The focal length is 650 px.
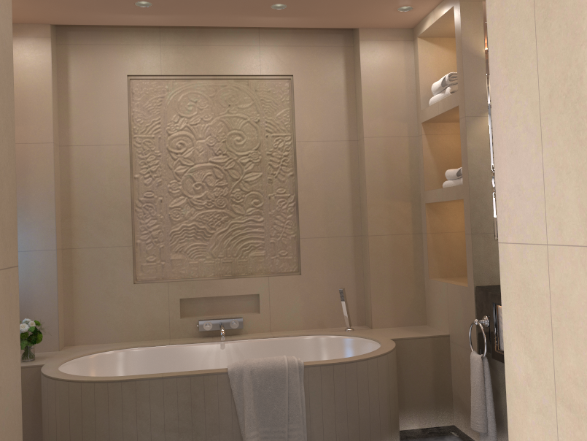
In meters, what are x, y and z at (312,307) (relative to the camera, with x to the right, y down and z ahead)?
(0.13, 0.57, 4.27)

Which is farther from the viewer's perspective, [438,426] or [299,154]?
[299,154]

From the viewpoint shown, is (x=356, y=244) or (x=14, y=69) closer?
(x=14, y=69)

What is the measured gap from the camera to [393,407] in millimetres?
3467

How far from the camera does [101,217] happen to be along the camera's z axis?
4.08m

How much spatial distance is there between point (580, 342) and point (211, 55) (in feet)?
11.4

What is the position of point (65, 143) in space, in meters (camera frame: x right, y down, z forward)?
(-1.42, -0.48, 4.05)

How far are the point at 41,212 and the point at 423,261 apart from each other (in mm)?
2403

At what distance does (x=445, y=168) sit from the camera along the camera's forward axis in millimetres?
4190

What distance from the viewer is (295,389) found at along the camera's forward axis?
10.3 ft

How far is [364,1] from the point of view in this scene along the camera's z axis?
3699mm

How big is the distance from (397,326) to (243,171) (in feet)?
4.67

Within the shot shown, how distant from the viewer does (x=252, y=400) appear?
10.1ft

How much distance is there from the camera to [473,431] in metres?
3.58

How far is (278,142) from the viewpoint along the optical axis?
4284 millimetres

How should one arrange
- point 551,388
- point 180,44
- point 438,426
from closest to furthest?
point 551,388
point 438,426
point 180,44

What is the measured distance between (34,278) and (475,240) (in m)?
2.56

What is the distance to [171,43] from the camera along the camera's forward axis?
4.16 m

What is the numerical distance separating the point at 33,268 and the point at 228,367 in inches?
58.5

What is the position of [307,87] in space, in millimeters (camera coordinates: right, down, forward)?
(93, -884, 4292)

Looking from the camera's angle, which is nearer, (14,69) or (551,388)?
(551,388)

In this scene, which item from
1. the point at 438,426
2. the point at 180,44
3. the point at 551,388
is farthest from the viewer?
the point at 180,44

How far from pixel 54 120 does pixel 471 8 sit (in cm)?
253
